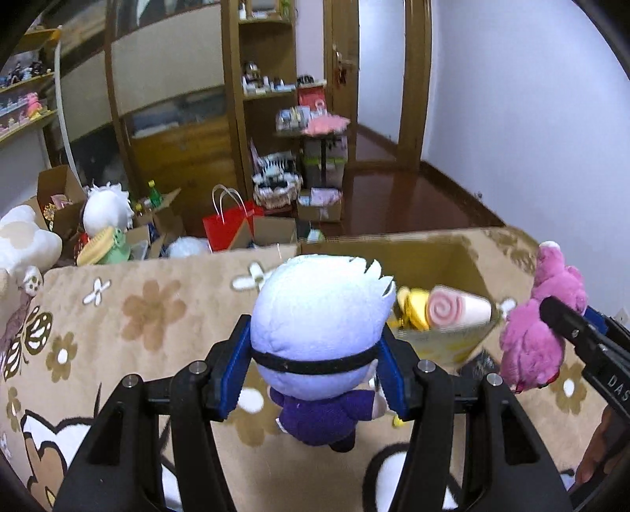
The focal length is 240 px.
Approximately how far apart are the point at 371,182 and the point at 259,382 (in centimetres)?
178.6

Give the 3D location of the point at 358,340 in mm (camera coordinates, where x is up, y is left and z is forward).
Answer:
(-31, -17, 87)

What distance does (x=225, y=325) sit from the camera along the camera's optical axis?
345 mm

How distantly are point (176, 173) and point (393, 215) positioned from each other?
1349mm

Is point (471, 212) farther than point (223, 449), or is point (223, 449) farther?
point (471, 212)

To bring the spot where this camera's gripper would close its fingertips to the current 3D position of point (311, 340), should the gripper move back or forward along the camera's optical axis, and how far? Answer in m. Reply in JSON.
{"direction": "back", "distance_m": 0.046}

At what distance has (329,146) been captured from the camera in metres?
1.204

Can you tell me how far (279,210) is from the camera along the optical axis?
1257 mm

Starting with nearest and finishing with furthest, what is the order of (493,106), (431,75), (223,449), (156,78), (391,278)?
(391,278)
(223,449)
(156,78)
(493,106)
(431,75)

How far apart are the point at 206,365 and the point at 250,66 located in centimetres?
145.5

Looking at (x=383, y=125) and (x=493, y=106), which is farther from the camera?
(x=383, y=125)

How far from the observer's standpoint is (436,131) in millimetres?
1696

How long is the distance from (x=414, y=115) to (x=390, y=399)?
2207mm

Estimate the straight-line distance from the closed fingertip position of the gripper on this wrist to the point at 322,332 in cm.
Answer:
4.6

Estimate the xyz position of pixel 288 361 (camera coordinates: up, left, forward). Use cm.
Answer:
(-3.9, 0.9, 8.6)

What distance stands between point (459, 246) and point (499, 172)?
1419 mm

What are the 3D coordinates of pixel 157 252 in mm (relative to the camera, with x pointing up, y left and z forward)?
(18, 533, 721)

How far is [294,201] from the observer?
50.39 inches

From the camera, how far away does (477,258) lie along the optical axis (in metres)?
0.427

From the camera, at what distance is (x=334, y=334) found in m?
0.085

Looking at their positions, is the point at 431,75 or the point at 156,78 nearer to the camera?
the point at 156,78

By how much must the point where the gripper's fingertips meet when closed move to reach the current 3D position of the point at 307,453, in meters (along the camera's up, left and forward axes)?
(-0.187, 0.004, 0.078)

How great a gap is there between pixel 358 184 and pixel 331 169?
346 millimetres

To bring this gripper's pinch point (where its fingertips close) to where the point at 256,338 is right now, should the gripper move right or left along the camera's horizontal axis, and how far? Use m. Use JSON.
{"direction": "left", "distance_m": 0.023}

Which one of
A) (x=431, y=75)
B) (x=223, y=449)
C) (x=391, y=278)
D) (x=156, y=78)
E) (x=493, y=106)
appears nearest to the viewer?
(x=391, y=278)

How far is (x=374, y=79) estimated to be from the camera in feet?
4.898

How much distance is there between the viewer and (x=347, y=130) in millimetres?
1062
